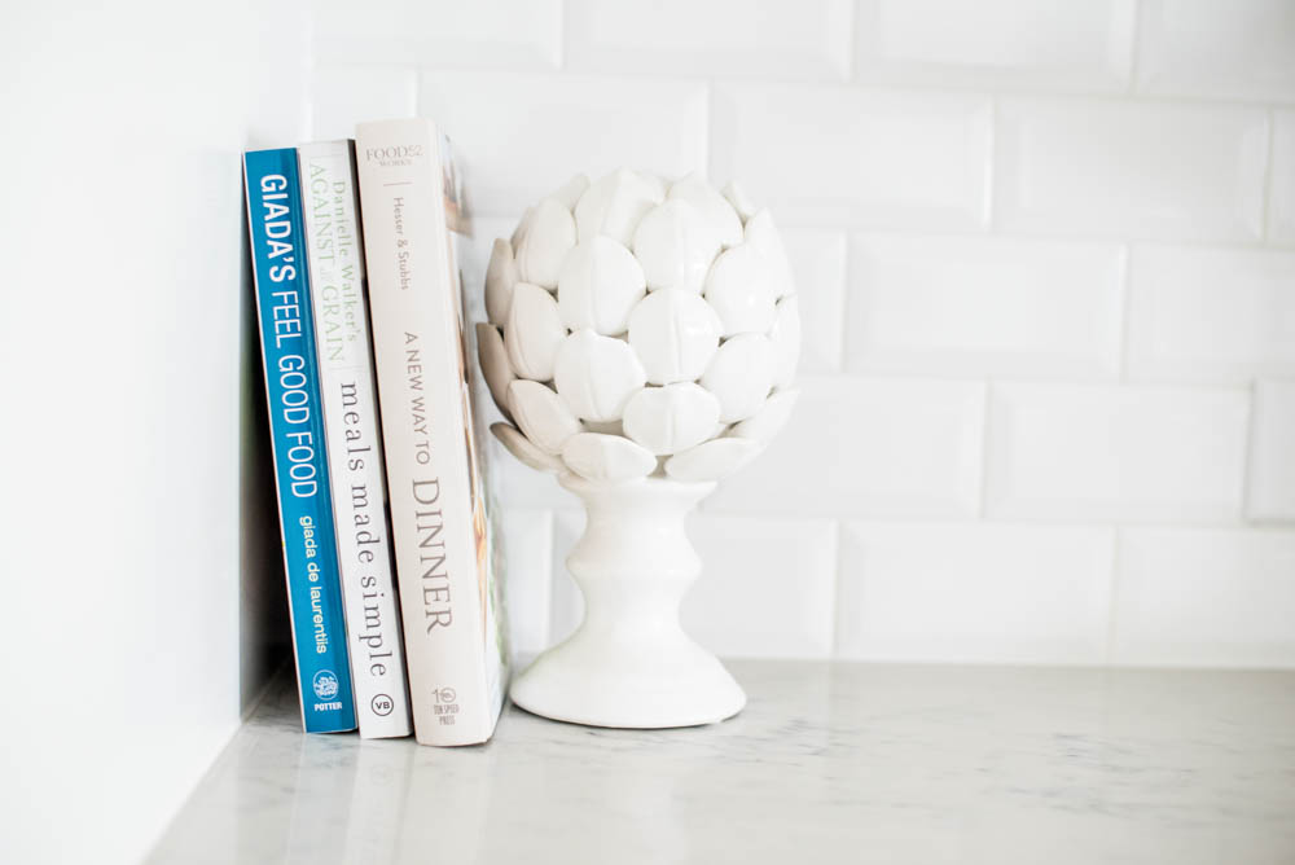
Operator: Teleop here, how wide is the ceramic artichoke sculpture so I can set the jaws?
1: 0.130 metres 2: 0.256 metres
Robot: 1: 0.130 metres
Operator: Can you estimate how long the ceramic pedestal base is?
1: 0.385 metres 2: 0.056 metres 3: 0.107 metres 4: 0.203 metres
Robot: 3: 0.107 metres
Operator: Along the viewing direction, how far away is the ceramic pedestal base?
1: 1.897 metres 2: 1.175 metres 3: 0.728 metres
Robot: 3: 0.728 metres
